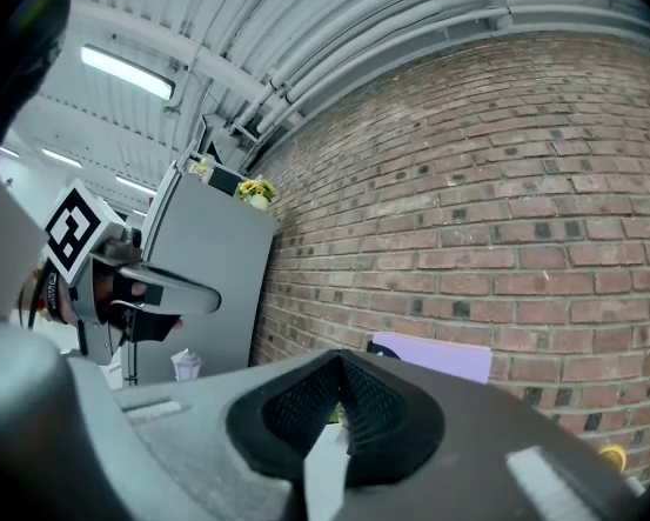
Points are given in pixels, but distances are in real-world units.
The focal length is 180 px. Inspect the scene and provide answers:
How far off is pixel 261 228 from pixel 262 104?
1.195 m

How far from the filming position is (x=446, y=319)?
0.347 metres

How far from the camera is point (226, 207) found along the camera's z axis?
72.3cm

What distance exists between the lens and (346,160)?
2.534 ft

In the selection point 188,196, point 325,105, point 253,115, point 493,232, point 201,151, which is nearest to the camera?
point 493,232

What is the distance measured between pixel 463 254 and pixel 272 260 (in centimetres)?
89.0

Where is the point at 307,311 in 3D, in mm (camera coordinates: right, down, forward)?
(-69, 196, 675)

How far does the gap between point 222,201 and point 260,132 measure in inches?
47.53

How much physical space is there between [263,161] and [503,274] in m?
2.227

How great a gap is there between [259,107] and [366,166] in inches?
50.01

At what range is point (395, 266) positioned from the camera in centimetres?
47.5

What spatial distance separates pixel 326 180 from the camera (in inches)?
32.85

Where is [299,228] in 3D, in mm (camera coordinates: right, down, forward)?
(-129, -158, 876)

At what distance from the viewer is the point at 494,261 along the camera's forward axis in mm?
301

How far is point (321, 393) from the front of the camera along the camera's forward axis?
0.082m

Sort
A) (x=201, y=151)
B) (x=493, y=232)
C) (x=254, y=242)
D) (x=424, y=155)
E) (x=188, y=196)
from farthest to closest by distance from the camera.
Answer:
(x=201, y=151) > (x=254, y=242) > (x=188, y=196) > (x=424, y=155) > (x=493, y=232)

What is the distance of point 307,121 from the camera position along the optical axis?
1.340 meters

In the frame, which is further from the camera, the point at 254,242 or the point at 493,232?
the point at 254,242

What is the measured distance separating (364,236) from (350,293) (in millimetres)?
193

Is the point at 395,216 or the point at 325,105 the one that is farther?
the point at 325,105

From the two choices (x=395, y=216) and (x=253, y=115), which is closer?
(x=395, y=216)

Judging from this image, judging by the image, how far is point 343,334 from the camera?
0.532 metres

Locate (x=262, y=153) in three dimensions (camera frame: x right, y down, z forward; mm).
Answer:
(-796, -1336, 2000)
